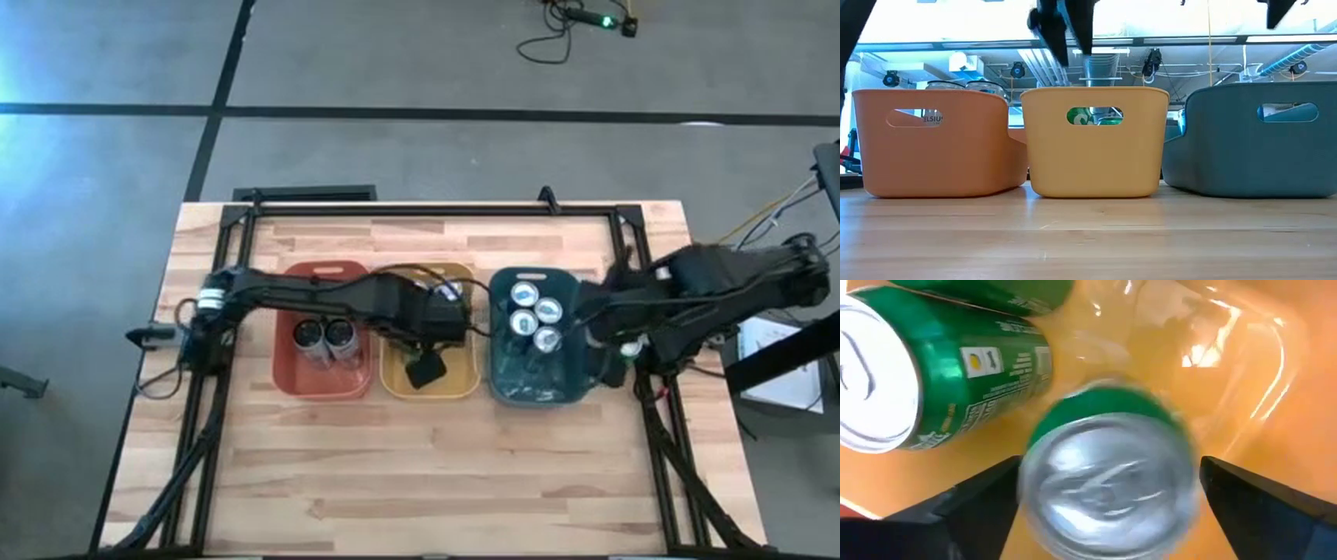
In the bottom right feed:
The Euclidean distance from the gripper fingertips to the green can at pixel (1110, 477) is 0.02 metres.
